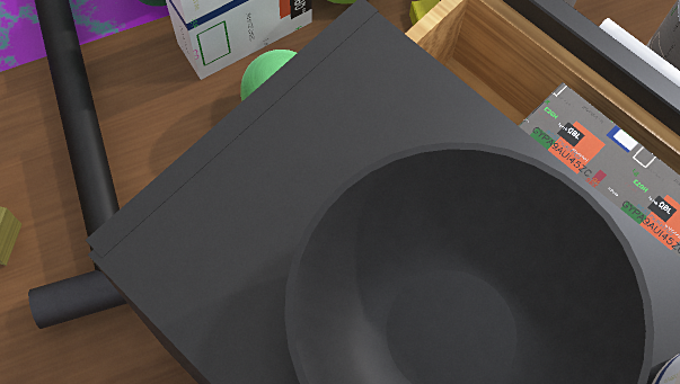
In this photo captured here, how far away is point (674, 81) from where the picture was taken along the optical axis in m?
0.47

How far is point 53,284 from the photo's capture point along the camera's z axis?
553 mm

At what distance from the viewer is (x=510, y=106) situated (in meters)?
0.51

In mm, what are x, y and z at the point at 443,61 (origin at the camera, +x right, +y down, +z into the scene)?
(61, -77, 510)

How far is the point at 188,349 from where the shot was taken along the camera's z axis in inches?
14.02

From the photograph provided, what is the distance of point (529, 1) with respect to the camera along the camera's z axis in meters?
0.44

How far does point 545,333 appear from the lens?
0.36 metres

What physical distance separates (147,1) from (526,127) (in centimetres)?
35.1

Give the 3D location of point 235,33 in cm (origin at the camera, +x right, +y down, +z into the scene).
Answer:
(-7.4, -11.2, 60.7)

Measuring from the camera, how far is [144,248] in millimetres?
371

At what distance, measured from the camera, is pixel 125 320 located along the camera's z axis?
568mm
